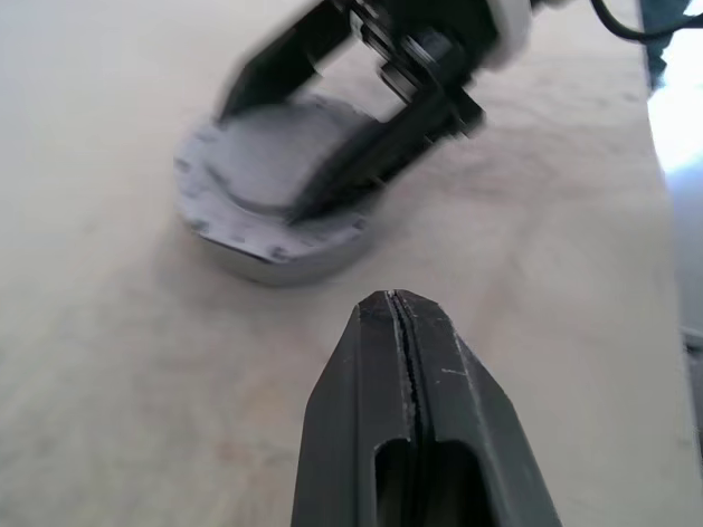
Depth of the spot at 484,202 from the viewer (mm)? Somewhere near 213 millimeters.
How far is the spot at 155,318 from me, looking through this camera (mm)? The spot at 155,318 sits about 175 millimeters away.
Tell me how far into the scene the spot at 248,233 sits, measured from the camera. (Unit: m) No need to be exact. Maybe 0.17 meters.
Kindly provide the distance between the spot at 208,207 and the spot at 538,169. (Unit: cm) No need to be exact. Estimated: 16 centimeters.
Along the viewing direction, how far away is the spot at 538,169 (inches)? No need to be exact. Maybe 9 inches.
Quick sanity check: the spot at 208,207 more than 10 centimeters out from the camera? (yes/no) yes
